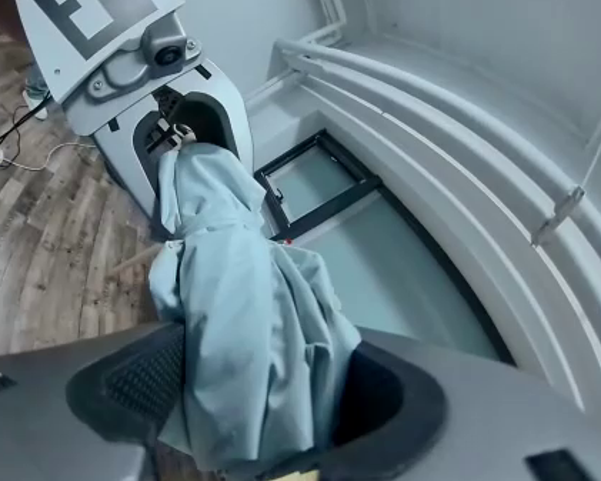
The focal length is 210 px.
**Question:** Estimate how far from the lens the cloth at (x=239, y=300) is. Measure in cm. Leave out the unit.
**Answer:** 8.6

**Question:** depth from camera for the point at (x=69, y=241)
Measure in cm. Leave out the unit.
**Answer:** 71.5

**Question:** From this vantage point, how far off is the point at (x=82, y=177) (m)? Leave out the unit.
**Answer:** 0.903

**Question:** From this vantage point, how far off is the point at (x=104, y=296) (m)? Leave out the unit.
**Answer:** 0.824

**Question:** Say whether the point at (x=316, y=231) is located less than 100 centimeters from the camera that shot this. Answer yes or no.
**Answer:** No

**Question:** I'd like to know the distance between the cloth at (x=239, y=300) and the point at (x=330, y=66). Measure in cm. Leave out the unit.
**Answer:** 219.1

